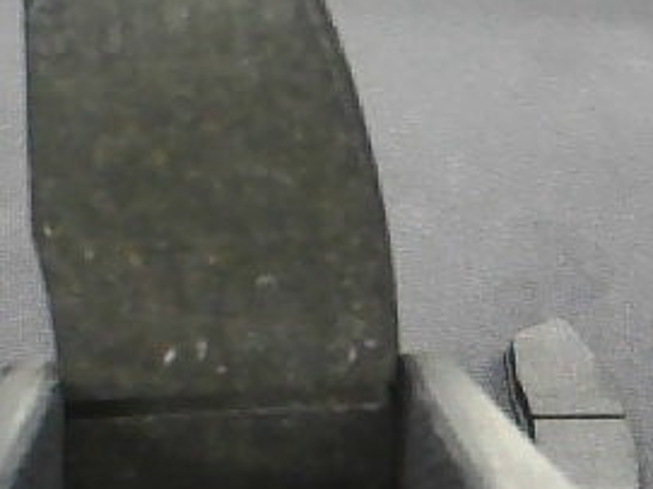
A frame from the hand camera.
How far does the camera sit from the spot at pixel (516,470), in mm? ~104mm
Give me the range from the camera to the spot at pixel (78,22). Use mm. ~113mm
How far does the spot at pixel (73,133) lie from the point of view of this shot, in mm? ~114mm
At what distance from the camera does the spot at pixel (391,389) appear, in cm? ~12.4cm
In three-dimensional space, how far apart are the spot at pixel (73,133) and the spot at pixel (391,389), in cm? ~4.1cm
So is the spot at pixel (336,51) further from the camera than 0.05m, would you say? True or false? true
